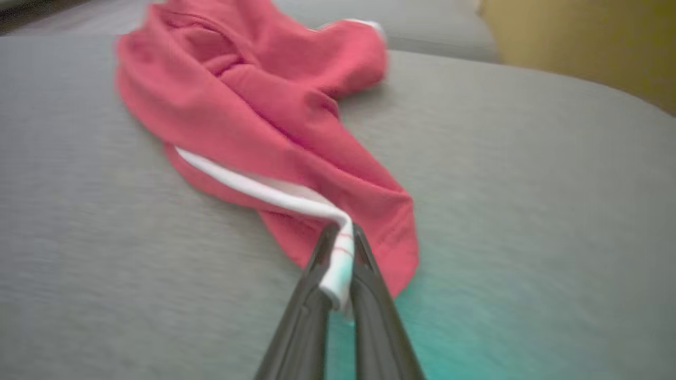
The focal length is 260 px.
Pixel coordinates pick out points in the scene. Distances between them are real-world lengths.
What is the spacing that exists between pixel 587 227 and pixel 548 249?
35 mm

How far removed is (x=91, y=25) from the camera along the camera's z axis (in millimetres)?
1424

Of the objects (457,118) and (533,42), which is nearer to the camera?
(457,118)

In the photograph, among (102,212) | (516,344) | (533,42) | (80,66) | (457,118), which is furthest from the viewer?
(533,42)

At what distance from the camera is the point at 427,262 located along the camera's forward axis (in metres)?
0.122

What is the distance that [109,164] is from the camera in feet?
0.482

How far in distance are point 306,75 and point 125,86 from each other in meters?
0.126

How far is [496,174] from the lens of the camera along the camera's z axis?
0.162 meters

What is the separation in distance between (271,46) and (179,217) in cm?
13.7

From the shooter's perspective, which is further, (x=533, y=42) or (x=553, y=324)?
(x=533, y=42)

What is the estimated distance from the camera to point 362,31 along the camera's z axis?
0.193 metres

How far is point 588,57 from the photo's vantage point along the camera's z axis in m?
0.379

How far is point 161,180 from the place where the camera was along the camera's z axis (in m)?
0.141

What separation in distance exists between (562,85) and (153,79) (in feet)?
1.238

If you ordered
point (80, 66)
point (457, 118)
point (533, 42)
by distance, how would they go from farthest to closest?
1. point (533, 42)
2. point (80, 66)
3. point (457, 118)

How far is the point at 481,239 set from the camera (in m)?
0.131

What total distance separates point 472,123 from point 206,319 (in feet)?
0.698

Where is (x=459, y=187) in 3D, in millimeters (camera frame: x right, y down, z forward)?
(71, -14, 152)

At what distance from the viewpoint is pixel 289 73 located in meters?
0.189

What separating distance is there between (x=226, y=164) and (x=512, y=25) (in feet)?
2.001

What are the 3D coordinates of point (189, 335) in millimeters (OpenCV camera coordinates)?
(-57, 48, 99)

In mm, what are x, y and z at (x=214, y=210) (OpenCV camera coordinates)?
(-63, 0, 131)

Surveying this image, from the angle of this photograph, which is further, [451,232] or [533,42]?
[533,42]
